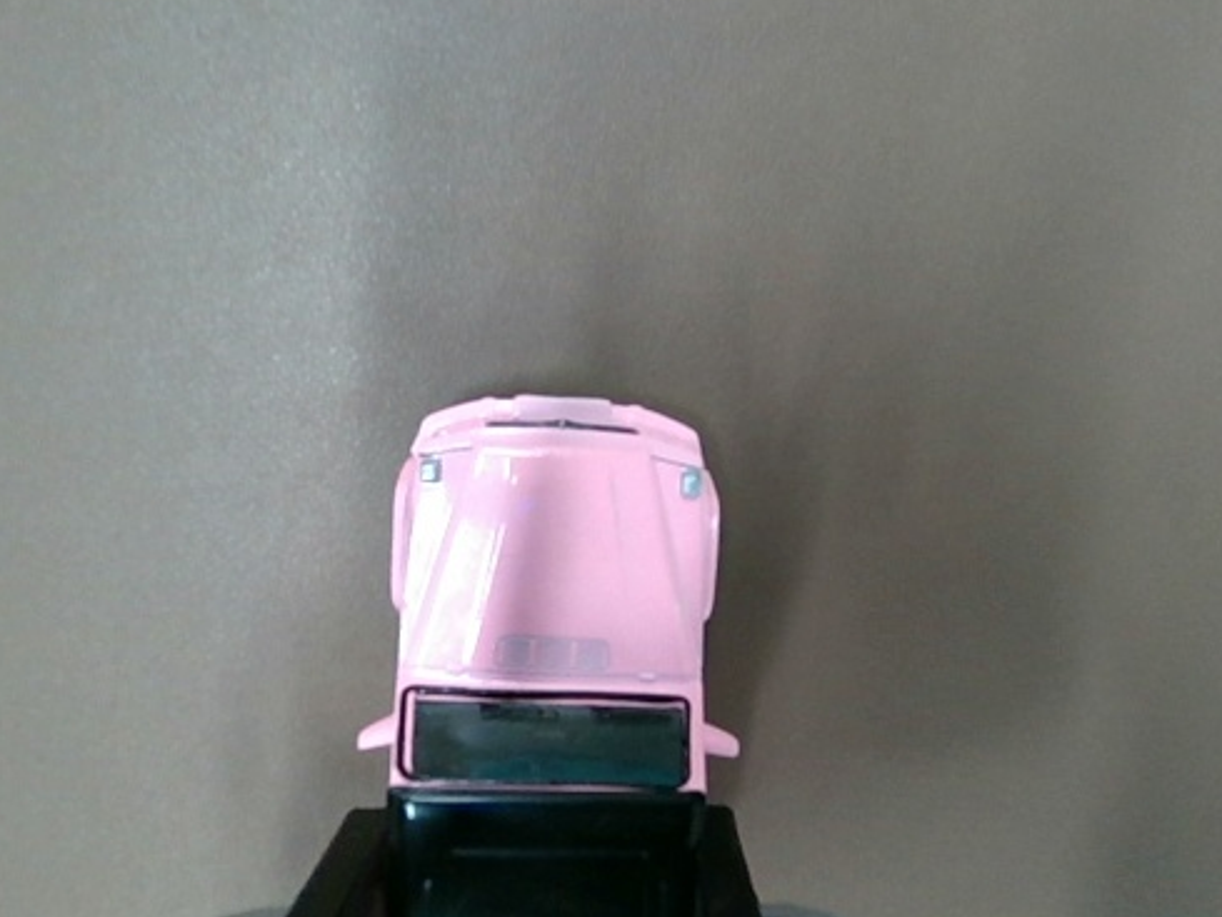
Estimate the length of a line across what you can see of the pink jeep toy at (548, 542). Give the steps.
Real span ≈ 5.7 cm
Edge pixels: (546, 789), (550, 397)
Span in the image = √((550 − 546)² + (789 − 397)²) = 392 px
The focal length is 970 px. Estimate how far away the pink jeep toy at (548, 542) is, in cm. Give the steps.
Distance from the camera = focal length × real span ÷ span in the image = 970 × 5.7 ÷ 392 = 14.1 cm
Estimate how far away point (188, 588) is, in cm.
17.1
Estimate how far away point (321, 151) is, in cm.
16.3
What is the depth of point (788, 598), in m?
0.177
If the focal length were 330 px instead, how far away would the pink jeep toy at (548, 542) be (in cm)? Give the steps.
Distance from the camera = focal length × real span ÷ span in the image = 330 × 5.7 ÷ 392 = 4.8 cm
